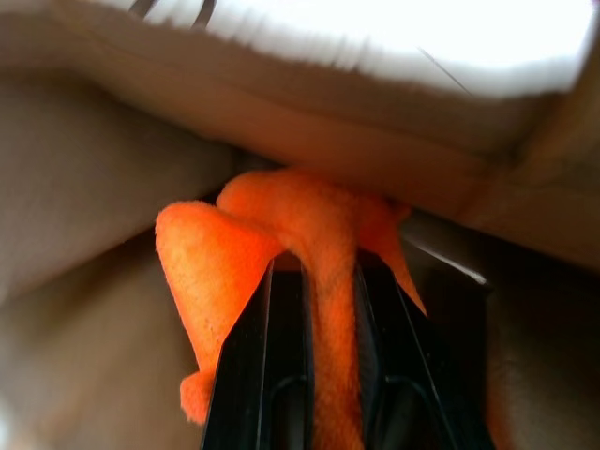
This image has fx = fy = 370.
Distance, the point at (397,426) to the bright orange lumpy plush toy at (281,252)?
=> 44 mm
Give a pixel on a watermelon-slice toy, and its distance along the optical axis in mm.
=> There isn't a watermelon-slice toy in this view.
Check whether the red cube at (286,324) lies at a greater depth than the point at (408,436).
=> This photo doesn't show any red cube.
